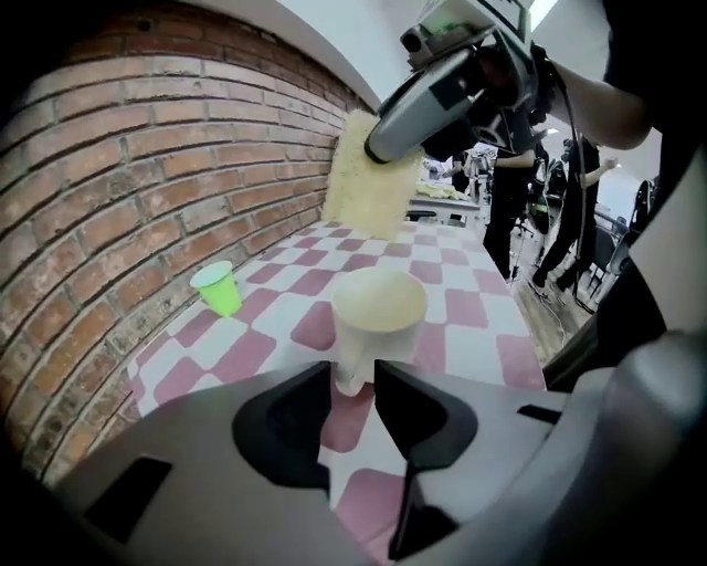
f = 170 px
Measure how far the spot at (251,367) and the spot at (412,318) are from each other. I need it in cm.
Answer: 20.0 cm
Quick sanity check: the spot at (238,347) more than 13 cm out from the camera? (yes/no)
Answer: yes
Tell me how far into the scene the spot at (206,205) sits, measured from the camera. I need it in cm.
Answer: 27.8 cm
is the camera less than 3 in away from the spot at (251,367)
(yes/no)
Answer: no
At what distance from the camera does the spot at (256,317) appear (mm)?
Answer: 251 mm
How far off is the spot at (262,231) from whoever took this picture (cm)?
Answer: 44.3 cm
